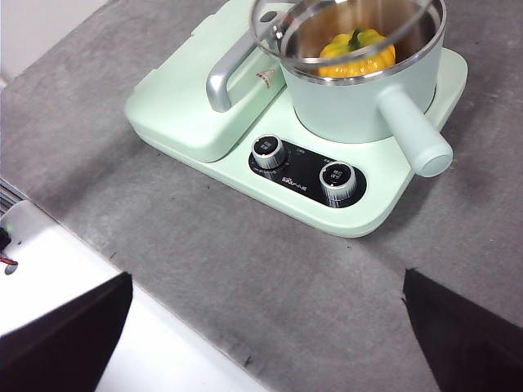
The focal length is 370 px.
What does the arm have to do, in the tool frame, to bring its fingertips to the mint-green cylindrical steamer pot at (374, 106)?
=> 3.8 in right, 1.0 in up, 9.4 in forward.
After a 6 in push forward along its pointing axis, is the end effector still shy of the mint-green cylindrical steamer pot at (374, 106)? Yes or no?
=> Yes.
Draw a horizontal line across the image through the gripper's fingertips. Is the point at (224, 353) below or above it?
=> Below.
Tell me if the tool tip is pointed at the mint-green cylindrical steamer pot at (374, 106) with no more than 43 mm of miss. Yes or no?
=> No.
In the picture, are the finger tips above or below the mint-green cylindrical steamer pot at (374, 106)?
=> Below.
